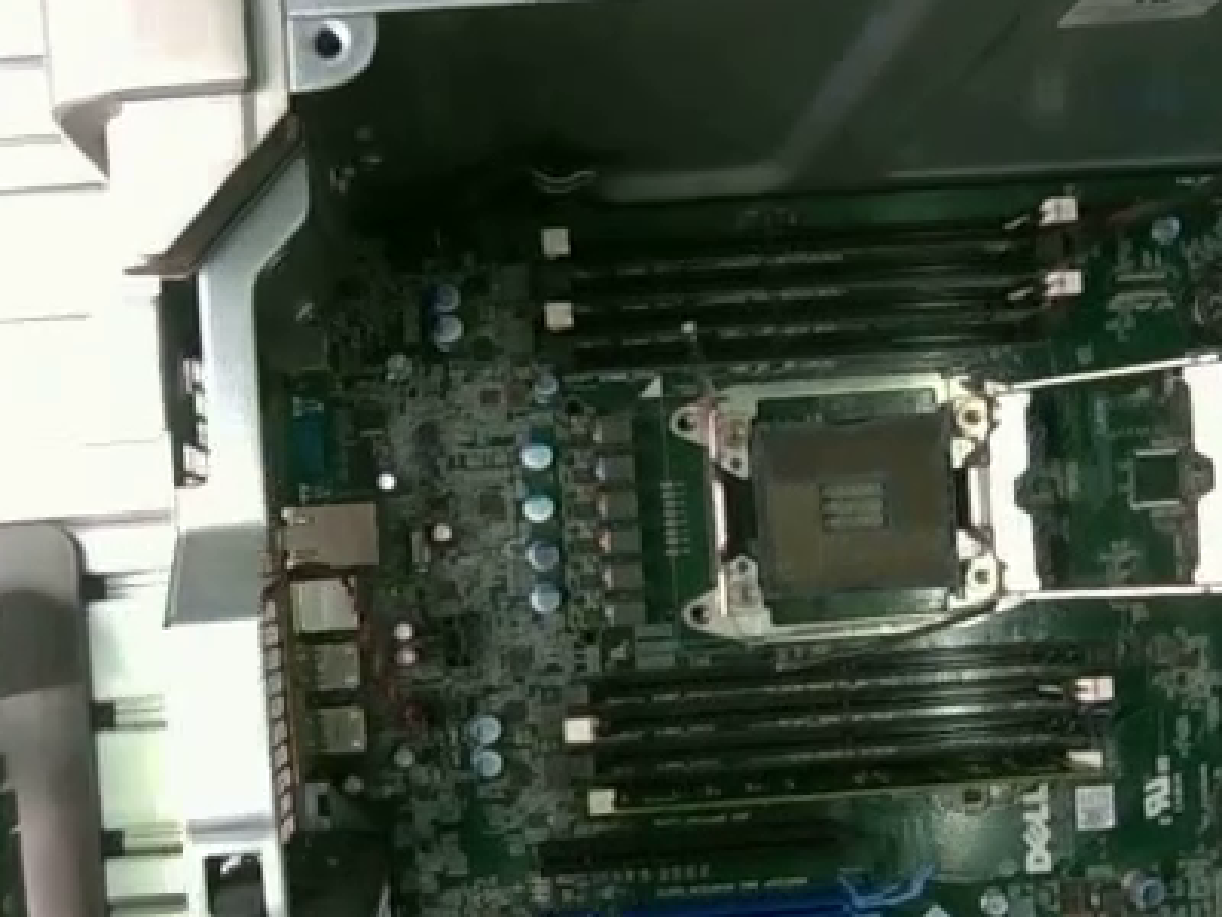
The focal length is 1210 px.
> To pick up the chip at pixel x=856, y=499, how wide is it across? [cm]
About 5.8 centimetres across.
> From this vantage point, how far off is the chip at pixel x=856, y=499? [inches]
About 13.9 inches.
